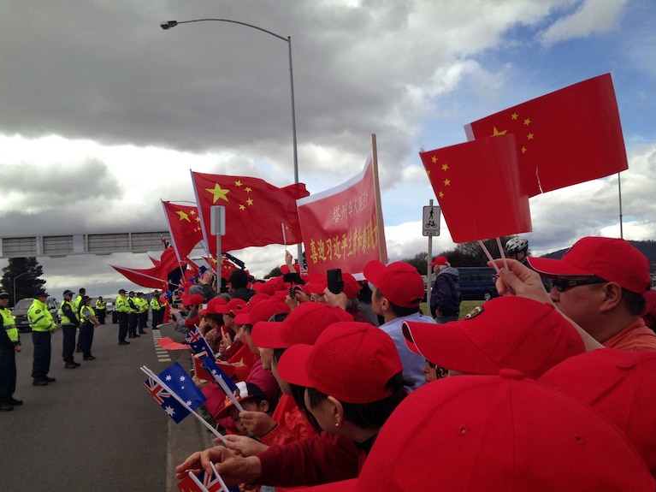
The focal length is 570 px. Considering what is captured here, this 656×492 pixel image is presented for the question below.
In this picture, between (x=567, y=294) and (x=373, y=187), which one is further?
(x=373, y=187)

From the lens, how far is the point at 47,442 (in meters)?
7.22

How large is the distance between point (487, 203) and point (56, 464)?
5.83m

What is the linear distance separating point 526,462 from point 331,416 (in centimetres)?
129

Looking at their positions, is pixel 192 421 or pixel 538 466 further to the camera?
pixel 192 421

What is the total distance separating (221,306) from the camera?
6.06 metres

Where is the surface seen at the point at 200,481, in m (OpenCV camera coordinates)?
(-0.44, 0.81, 1.98)

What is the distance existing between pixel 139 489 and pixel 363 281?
2892 mm

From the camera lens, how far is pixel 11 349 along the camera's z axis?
32.3 feet

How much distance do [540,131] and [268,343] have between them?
71.7 inches

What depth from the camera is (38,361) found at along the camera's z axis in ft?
39.2

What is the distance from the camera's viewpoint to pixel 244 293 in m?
7.34

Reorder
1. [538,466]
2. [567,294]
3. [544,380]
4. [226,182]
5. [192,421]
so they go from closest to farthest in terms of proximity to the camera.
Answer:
1. [538,466]
2. [544,380]
3. [567,294]
4. [192,421]
5. [226,182]

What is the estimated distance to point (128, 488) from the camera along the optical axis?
5.46 meters

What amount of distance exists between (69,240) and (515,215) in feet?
139

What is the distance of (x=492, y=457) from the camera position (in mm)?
844

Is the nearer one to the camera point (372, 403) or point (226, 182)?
point (372, 403)

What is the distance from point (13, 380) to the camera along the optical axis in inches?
377

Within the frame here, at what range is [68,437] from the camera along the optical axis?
24.4ft

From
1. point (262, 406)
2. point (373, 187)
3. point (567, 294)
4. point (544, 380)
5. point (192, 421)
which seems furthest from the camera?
point (192, 421)

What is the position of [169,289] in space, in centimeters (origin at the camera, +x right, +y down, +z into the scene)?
(-496, 137, 1795)

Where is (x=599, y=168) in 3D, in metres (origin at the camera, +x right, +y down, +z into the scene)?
(1.37, -0.39, 2.85)

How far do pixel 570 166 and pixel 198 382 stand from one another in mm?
5230
